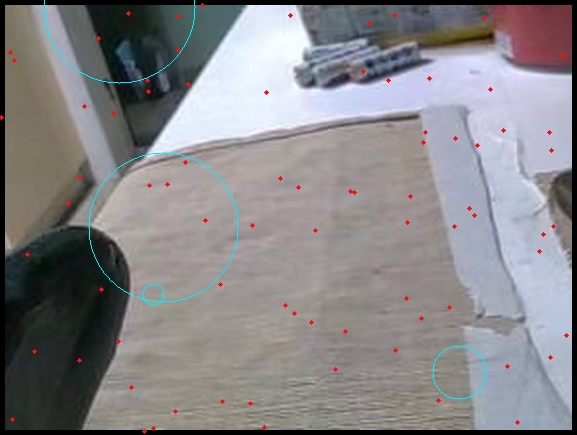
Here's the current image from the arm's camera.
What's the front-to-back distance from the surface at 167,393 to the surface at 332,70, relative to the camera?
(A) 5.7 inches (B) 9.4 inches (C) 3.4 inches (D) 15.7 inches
(B) 9.4 inches
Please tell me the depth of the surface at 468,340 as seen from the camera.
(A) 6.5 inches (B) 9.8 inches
(B) 9.8 inches
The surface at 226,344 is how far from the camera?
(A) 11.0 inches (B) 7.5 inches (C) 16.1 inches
(A) 11.0 inches
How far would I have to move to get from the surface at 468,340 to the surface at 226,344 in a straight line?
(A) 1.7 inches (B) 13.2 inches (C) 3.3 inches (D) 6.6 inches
(C) 3.3 inches
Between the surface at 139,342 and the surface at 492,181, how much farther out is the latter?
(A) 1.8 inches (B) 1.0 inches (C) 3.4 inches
(A) 1.8 inches
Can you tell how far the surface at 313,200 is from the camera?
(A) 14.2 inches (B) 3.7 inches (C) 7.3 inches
(A) 14.2 inches
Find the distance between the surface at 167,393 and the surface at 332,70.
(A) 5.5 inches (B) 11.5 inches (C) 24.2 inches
(B) 11.5 inches
